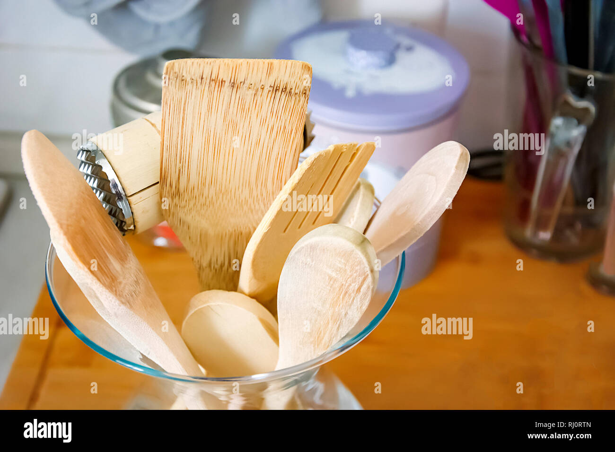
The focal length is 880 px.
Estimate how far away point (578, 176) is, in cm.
60.1
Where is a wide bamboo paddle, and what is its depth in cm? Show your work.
Position in the image: (102, 258)
Edge pixels: (24, 135), (198, 406)
Span in the image = sqrt((198 - 24)**2 + (406 - 135)**2) = 322 px
Physical span ~ 12.6 cm
Distance = focal length * physical span / span in the image = 880 * 12.6 / 322 = 34.4 cm
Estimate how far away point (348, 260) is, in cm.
33.4
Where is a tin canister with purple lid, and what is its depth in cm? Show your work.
Position in the image: (382, 101)
Edge pixels: (349, 22), (434, 262)
Span in the image = sqrt((434 - 349)**2 + (262 - 22)**2) = 255 px
Physical span ~ 16.3 cm
Distance = focal length * physical span / span in the image = 880 * 16.3 / 255 = 56.3 cm
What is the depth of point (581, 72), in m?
0.55
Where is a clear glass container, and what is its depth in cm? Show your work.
Position in the image: (222, 389)
Edge pixels: (69, 327), (357, 343)
Span in the image = sqrt((357 - 69)**2 + (343 - 327)**2) = 288 px
Physical span ~ 12.7 cm
Distance = focal length * physical span / span in the image = 880 * 12.7 / 288 = 38.8 cm
